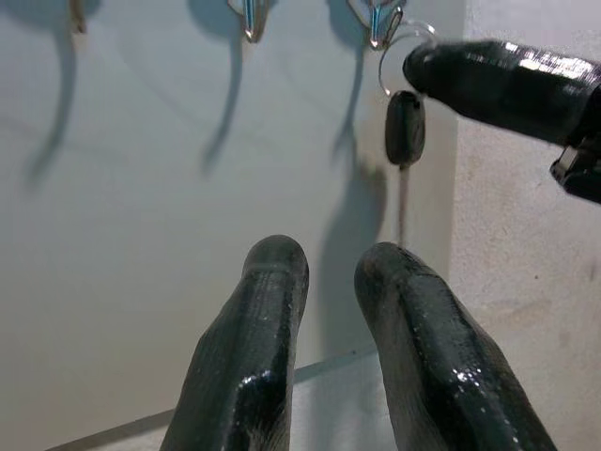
1. Find a black-headed key and give the pixel. If it isn't there, say "n/a".
column 404, row 126
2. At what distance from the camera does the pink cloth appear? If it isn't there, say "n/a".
n/a
